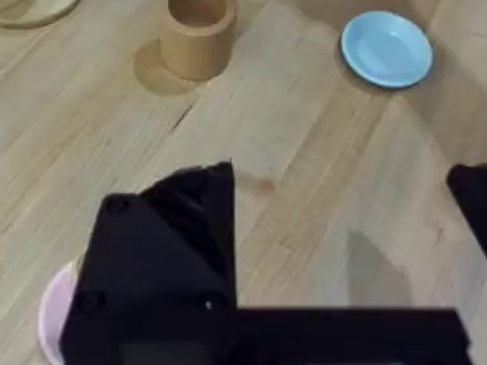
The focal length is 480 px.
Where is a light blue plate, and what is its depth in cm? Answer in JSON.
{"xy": [388, 54], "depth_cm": 41.7}
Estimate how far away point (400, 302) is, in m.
0.327
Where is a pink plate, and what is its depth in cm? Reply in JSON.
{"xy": [56, 302], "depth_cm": 29.9}
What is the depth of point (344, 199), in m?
0.357
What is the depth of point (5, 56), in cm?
38.6
